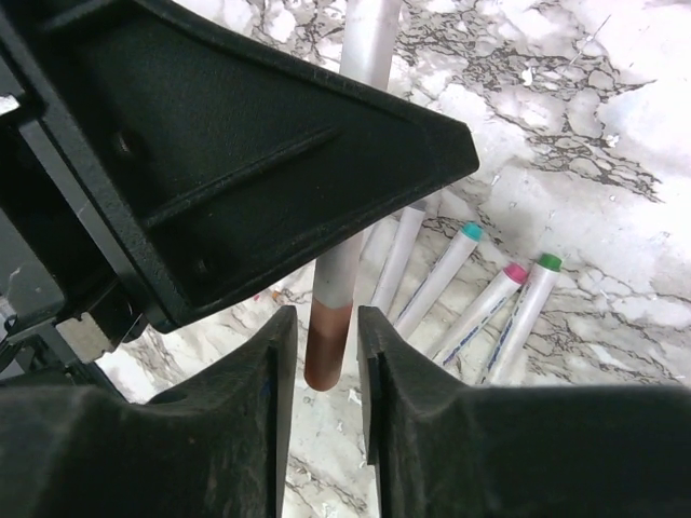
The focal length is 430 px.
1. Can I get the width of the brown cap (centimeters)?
1.2 cm
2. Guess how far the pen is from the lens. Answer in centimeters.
11.7 cm
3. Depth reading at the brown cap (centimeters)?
12.7 cm
